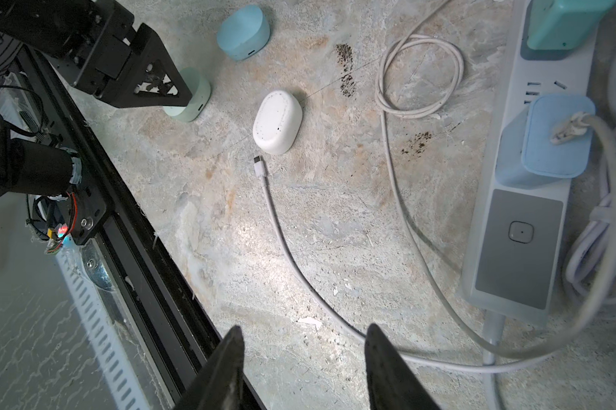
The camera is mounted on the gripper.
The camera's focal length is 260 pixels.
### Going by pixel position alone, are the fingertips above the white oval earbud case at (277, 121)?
no

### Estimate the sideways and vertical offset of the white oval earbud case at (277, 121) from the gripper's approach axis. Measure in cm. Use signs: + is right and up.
-2.2, 3.5

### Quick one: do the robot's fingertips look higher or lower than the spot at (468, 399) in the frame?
higher

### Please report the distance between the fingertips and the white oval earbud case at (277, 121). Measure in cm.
18.9

